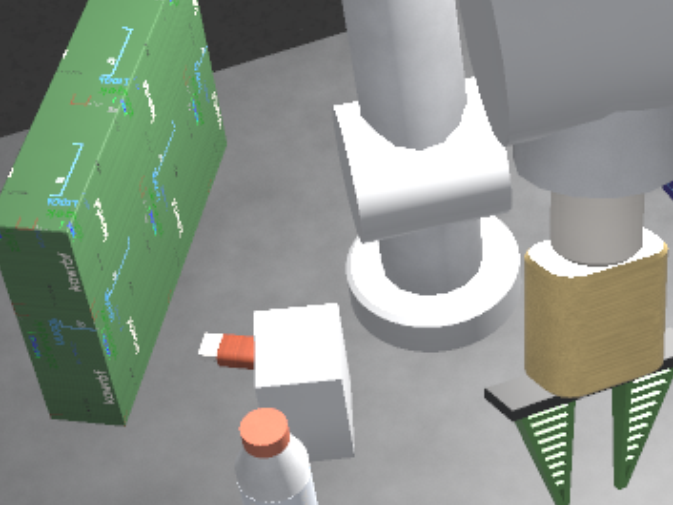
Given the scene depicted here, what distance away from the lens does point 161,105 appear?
146.8 centimetres

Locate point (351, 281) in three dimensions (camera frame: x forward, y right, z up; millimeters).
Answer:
(1475, 11, -20)

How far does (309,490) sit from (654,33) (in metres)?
0.577

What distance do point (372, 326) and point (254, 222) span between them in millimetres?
157

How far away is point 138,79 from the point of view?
1.415m

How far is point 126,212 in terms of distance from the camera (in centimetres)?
141.4

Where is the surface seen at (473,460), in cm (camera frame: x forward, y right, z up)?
(139.3, 9.3, -14.1)

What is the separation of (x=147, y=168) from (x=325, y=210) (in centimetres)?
17.7

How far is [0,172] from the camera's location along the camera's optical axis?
164.3 cm

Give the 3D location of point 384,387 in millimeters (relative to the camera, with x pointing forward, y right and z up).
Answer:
(1446, 33, -95)

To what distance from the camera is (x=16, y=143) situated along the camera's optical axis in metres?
1.664

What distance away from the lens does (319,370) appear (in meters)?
1.352

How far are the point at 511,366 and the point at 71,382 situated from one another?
30.6 cm

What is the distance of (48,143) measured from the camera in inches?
53.77

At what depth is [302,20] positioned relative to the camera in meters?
2.855

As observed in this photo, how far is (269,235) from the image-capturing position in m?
1.562
